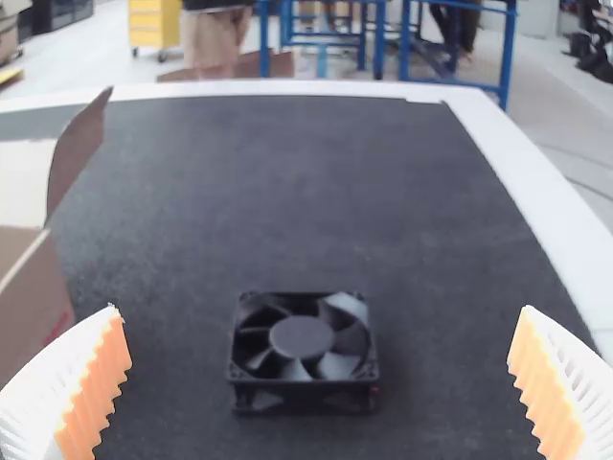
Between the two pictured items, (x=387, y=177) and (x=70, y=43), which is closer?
(x=387, y=177)

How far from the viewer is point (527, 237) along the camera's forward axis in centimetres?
52.3

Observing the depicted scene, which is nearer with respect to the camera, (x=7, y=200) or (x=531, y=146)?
(x=7, y=200)

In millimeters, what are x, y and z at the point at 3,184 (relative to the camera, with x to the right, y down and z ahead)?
(-271, -50, 382)

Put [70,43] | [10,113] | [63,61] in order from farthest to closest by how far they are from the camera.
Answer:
[70,43], [63,61], [10,113]

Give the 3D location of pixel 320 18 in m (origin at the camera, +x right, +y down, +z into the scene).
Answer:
(0.068, -2.298, 5.013)

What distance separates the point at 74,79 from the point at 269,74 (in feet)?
7.543

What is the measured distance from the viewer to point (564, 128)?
3452 mm

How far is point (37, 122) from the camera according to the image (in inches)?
33.29

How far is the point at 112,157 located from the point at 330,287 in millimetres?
414

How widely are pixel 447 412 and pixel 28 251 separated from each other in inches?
12.02

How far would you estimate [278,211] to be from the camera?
0.556m

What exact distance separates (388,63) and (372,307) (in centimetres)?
417.6

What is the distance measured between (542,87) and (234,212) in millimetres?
4833

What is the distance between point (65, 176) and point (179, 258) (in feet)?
0.478

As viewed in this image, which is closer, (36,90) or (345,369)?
(345,369)

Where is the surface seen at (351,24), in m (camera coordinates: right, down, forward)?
(0.386, -2.196, 4.929)

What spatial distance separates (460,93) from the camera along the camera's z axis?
103.4cm

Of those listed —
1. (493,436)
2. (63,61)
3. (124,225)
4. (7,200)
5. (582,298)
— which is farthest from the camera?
(63,61)

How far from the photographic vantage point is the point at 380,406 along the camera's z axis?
33.1cm

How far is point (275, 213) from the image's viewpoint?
1.814 ft

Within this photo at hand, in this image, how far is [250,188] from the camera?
1.970 feet

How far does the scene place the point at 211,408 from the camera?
1.067ft
